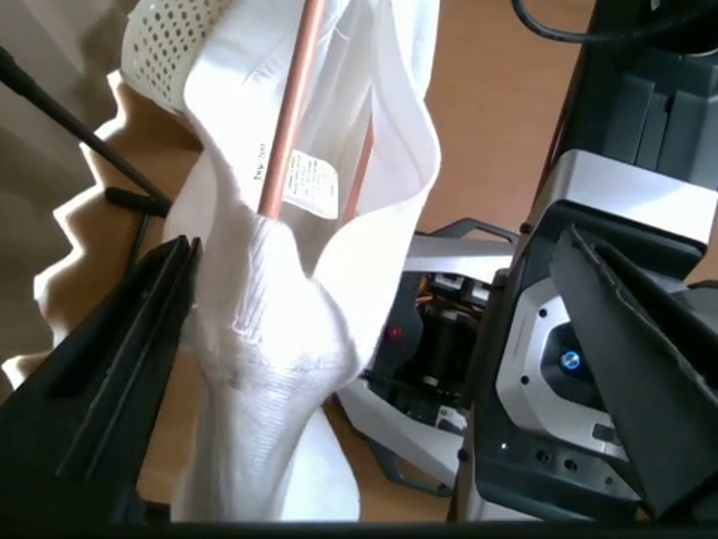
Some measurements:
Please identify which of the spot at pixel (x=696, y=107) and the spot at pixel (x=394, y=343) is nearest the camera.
the spot at pixel (x=696, y=107)

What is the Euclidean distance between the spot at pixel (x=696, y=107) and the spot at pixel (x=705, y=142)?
3.3 centimetres

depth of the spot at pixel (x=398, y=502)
119.5 centimetres

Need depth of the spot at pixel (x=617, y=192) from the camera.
43.3 centimetres

